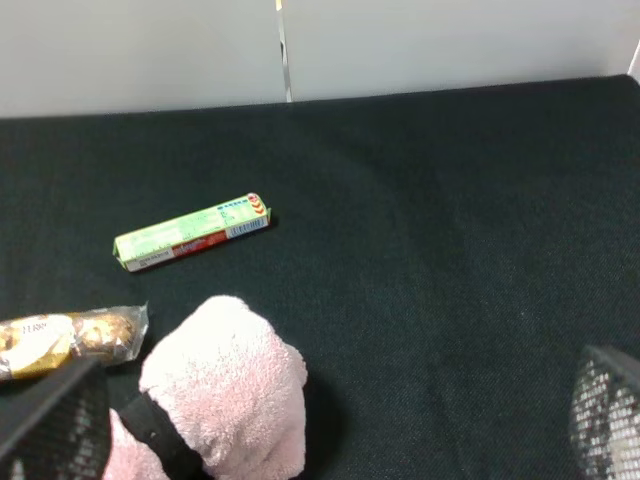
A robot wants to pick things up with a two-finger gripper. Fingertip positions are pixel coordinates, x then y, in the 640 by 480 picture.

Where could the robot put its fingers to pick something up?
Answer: [[191, 269], [210, 203]]

